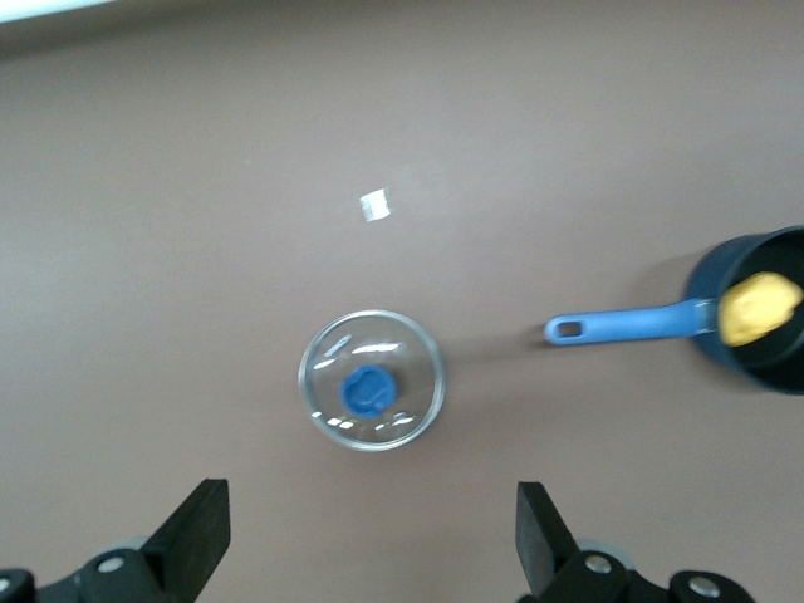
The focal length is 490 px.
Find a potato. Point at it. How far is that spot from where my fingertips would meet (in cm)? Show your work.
Where the fingertips would meet: pixel (375, 491), depth ≈ 16.4 cm
Potato: pixel (758, 309), depth ≈ 50.3 cm
Ahead = object depth − fingertip depth = 50.3 − 16.4 = 33.9 cm
Right of the fingertips ≈ 37.8 cm
Down from the fingertips ≈ -5.9 cm
Distance = √(ahead² + right² + down²) = √(33.9² + 37.8² + (-5.9)²) = 51.1 cm
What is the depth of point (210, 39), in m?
0.561
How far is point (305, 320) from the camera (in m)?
0.587
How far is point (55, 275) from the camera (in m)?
0.598
